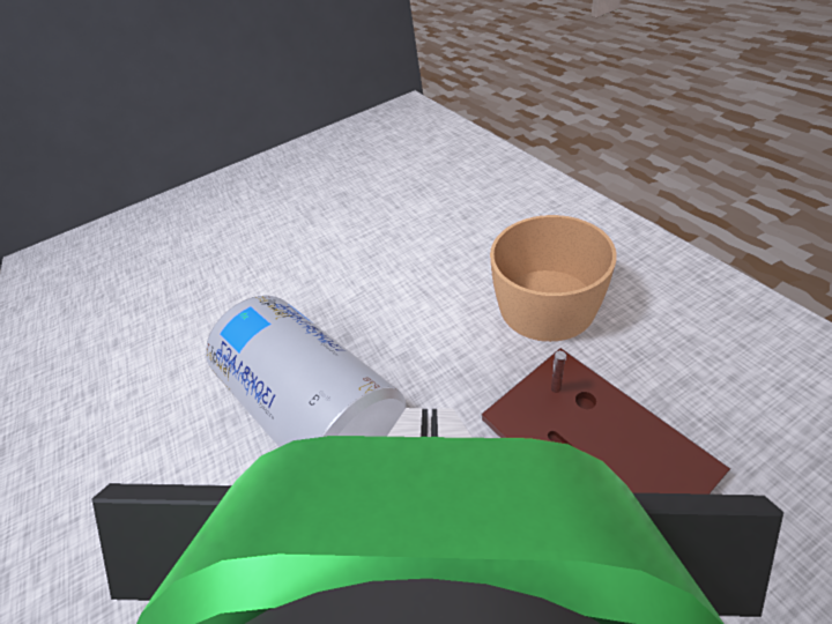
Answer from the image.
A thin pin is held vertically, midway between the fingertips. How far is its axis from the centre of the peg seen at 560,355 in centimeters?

9.9 cm

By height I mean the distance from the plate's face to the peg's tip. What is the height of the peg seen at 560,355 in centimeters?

3.4 cm

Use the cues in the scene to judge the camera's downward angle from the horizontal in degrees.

47 deg

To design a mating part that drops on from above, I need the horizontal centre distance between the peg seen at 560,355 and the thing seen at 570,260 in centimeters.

7.6 cm

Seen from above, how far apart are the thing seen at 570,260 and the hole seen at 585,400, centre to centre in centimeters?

8.5 cm

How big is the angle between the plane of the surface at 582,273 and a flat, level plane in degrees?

81 deg

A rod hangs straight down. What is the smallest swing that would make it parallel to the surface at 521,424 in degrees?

90 deg

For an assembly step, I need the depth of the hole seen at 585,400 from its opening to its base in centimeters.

0.8 cm

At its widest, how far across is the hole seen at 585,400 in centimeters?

1.2 cm

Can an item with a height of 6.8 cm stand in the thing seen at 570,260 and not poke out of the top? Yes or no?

No

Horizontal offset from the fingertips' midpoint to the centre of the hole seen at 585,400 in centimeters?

10.3 cm

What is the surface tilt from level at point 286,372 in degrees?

11 deg

